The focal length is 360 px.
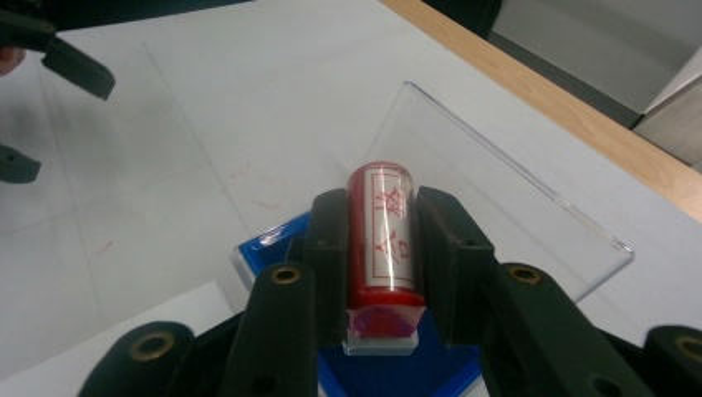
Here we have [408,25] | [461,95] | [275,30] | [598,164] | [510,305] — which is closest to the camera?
[510,305]

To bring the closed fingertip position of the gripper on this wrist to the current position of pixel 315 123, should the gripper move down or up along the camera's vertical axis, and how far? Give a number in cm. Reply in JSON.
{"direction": "up", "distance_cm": 7.2}

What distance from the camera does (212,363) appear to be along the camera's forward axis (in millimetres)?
62

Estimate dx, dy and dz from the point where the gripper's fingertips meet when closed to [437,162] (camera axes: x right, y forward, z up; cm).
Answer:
(4.2, 9.6, 2.7)

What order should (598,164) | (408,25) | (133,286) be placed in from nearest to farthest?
1. (133,286)
2. (598,164)
3. (408,25)

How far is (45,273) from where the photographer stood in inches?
8.25

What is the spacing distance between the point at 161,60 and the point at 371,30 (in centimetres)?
23.4

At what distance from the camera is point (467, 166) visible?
19.3 centimetres

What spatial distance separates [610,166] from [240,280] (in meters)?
0.321

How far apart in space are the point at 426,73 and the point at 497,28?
153.5 centimetres

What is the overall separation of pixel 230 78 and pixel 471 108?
0.768ft

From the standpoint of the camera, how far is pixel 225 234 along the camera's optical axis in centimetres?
23.7

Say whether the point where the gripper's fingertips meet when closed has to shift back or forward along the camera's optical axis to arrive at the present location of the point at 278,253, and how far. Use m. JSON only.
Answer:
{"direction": "forward", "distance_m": 0.101}

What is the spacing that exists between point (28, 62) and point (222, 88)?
17.8cm

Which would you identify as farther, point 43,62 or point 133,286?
point 43,62

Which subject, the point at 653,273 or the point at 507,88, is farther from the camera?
the point at 507,88

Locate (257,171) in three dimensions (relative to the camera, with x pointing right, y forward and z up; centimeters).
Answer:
(-7.1, 27.4, 2.0)

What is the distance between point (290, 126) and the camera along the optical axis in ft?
1.013

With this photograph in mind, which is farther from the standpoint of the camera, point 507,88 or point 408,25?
point 408,25

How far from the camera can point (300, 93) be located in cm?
34.0

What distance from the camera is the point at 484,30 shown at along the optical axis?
1658 millimetres

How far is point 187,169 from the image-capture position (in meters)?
0.269

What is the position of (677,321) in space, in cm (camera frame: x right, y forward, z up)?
(20.6, 22.5, -7.8)

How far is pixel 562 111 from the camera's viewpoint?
0.393 meters

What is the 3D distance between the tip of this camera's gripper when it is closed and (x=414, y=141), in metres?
0.113

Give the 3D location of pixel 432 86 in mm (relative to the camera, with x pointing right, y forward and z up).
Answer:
(85, 368, 114)

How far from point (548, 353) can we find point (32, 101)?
0.398m
